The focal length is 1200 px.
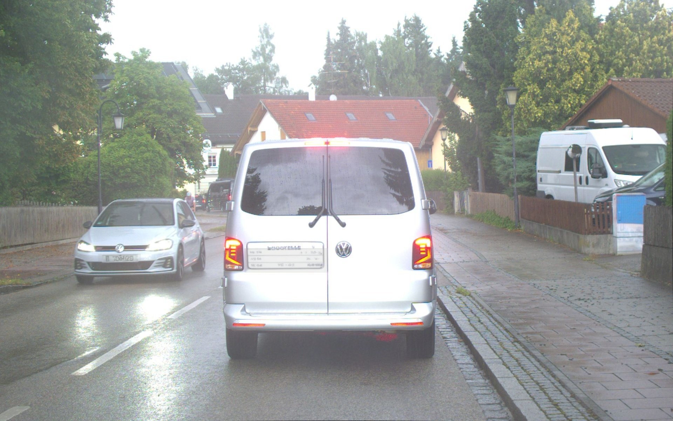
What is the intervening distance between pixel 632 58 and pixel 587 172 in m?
13.6

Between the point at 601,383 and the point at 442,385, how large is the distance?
147 centimetres

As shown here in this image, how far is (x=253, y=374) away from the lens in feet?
32.2

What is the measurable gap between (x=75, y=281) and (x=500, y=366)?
495 inches

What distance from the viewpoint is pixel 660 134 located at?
29.7 m

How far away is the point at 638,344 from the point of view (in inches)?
421

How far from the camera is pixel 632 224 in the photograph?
2377 centimetres

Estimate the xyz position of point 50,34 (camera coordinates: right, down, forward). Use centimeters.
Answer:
(-649, -388, 2745)

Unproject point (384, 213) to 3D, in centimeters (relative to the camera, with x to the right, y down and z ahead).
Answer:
(41, 6, 987)

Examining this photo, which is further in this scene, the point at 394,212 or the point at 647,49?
the point at 647,49

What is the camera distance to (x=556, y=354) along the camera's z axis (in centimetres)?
1014

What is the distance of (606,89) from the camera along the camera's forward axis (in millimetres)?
37411

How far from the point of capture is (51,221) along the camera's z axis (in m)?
33.3

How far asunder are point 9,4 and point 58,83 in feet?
15.5

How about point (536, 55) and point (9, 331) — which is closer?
point (9, 331)

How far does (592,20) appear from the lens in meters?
38.9

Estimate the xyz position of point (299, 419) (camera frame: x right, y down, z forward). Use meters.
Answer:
(-0.23, 1.41, 7.99)

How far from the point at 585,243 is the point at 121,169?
3385 cm

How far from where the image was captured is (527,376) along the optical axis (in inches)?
364

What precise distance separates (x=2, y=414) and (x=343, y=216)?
3.15m

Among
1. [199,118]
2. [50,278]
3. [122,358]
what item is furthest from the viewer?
[199,118]

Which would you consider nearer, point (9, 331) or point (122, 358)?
point (122, 358)

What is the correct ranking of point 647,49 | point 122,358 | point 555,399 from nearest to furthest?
point 555,399 → point 122,358 → point 647,49
